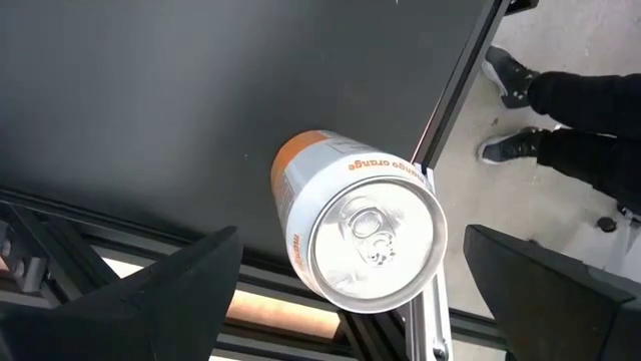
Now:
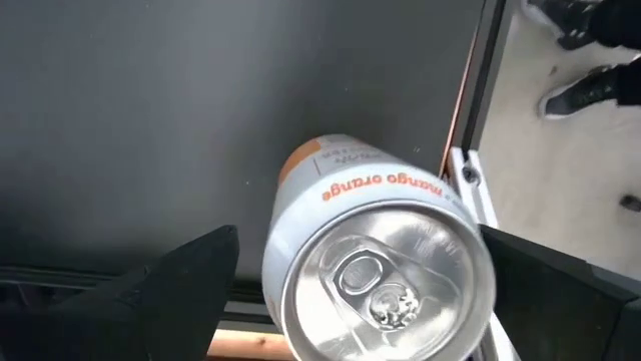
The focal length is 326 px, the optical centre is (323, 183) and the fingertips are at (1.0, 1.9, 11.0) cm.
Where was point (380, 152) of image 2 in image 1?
[378, 149]
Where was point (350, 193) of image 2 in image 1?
[368, 168]
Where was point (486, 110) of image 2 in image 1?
[445, 139]
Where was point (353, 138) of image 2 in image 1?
[349, 137]
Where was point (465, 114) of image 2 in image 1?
[429, 138]
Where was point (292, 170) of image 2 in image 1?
[304, 151]
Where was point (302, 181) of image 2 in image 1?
[325, 156]
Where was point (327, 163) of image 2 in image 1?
[344, 148]
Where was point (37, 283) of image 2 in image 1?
[30, 207]
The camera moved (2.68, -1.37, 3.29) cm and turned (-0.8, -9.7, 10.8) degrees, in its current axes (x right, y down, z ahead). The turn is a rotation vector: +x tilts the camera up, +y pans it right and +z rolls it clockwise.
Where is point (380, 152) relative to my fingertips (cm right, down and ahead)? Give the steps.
In image 1: (378, 149)
Lens distortion: small
Corrected for the turn = (378, 149) rotated by (0.8, 9.7, -10.8) degrees = (429, 127)
Shift in x = 429 - 380 = 49 px
Pixels from centre = 429 - 323 = 106 px
Depth = (focal length · move right - pixels from centre · move ahead) / shift = (326 · 2.68 - 106 · 3.29) / 49 = (873.68 - 348.74) / 49 = 524.94 / 49 = 10.7 cm
Right of the camera = (x - centre x) · depth / focal length = (380 - 323) · 10.7 / 326 = 1.9 cm
Down from the camera = (y - centre y) · depth / focal length = (152 - 183) · 10.7 / 326 = -1.0 cm
Offset = (right, down, depth) - fingertips = (1.9, -1.0, 10.7) - (1.0, 1.9, 11.0) = (0.9, -2.9, -0.3) cm
Between the fingers? no
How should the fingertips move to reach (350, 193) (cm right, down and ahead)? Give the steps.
In image 1: (368, 168)
Lens distortion: small
Corrected for the turn = (368, 168) rotated by (0.8, 9.7, -10.8) degrees = (422, 149)
Shift in x = 422 - 350 = 72 px
Pixels from centre = 422 - 323 = 99 px
Depth = (focal length · move right - pixels from centre · move ahead) / shift = (326 · 2.68 - 99 · 3.29) / 72 = (873.68 - 325.71) / 72 = 547.97 / 72 = 7.6 cm
Right of the camera = (x - centre x) · depth / focal length = (350 - 323) · 7.6 / 326 = 0.6 cm
Down from the camera = (y - centre y) · depth / focal length = (193 - 183) · 7.6 / 326 = 0.2 cm
Offset = (right, down, depth) - fingertips = (0.6, 0.2, 7.6) - (1.0, 1.9, 11.0) = (-0.4, -1.7, -3.4) cm
Between the fingers? no
